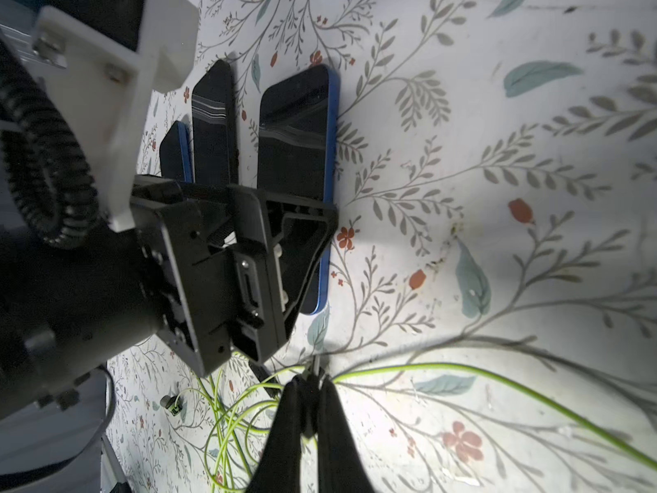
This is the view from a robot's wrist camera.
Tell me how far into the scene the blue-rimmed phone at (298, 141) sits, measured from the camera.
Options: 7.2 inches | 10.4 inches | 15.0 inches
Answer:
7.2 inches
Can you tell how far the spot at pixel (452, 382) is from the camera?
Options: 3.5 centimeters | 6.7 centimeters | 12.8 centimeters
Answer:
12.8 centimeters
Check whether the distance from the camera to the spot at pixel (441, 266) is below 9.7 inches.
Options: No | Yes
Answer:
Yes
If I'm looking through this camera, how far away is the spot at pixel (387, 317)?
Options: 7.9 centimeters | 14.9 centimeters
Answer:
14.9 centimeters
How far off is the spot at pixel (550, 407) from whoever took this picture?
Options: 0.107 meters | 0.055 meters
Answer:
0.107 meters
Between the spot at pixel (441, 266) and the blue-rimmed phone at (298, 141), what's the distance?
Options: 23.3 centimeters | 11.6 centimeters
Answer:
11.6 centimeters
